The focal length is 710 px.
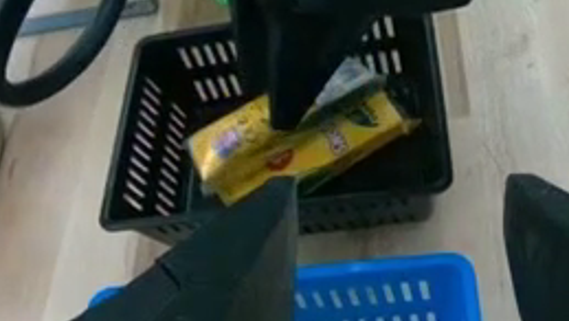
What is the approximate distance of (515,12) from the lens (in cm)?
38.7

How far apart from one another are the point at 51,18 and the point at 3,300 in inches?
7.90

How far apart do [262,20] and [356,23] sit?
62mm

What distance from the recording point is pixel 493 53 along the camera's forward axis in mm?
377

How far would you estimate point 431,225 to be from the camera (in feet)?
1.10

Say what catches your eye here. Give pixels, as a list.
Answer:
- packet [308,141]

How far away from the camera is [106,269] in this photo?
0.37 metres

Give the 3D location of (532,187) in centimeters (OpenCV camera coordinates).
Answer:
(3.5, 0.4, 9.8)

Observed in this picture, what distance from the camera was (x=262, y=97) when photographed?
35.0 cm

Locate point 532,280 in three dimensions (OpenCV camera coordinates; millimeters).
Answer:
(33, 16, 94)

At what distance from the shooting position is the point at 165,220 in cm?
31.7

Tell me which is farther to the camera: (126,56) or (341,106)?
(126,56)

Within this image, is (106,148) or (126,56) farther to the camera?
(126,56)

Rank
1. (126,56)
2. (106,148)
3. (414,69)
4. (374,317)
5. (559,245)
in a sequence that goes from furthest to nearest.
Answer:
(126,56) → (106,148) → (414,69) → (374,317) → (559,245)

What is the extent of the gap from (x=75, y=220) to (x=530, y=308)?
331 mm

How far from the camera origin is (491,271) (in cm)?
31.7

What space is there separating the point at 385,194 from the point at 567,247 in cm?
22.0

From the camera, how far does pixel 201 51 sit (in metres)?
0.38
